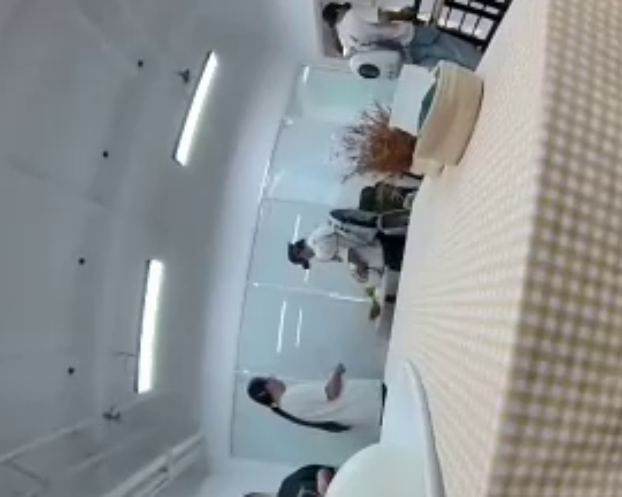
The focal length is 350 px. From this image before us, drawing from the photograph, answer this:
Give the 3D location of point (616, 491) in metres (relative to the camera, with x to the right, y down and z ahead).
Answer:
(0.303, 0.246, 0.205)

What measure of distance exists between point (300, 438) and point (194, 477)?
1.38m

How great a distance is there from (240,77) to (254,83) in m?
0.23

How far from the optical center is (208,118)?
4908 mm

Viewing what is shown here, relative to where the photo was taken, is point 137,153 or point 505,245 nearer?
point 505,245

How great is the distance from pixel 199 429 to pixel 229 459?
0.52 metres

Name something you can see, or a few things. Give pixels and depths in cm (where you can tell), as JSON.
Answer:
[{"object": "table", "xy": [588, 274], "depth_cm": 26.5}, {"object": "plate", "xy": [420, 484]}]

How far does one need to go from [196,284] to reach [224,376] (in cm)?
116.2

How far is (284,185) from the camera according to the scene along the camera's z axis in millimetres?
4581

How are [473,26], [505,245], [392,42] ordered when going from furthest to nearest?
[473,26] → [392,42] → [505,245]

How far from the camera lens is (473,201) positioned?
51.1cm

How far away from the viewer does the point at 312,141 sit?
15.309 ft

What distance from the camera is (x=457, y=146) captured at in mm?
639

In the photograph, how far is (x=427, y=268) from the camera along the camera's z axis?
836 mm

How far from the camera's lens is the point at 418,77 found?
0.63 meters

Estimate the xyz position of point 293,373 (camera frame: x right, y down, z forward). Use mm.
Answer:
(-258, 1463, 4090)

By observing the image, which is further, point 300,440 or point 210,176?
point 210,176

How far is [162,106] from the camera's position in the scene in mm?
4226
